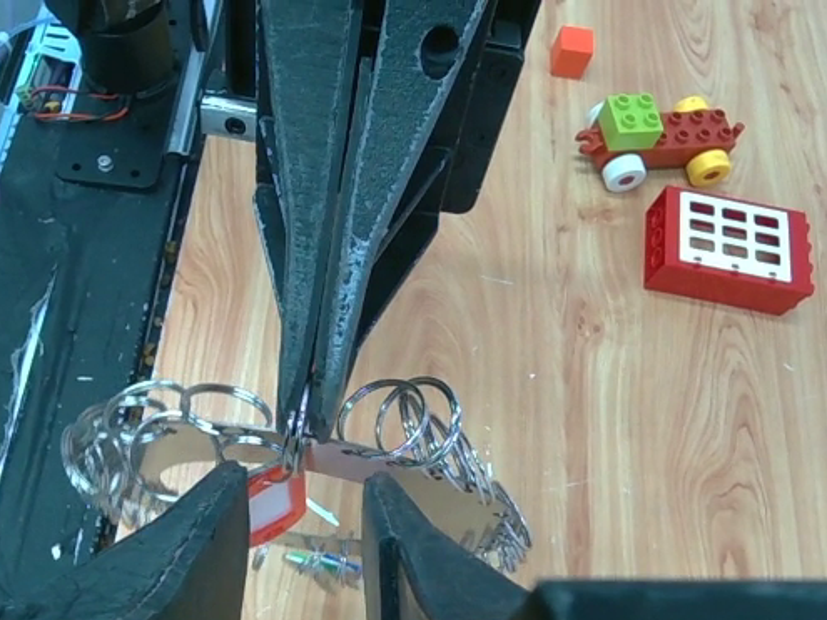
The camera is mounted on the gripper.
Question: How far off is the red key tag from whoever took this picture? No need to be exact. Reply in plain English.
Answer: Roughly 7 in from the viewpoint.

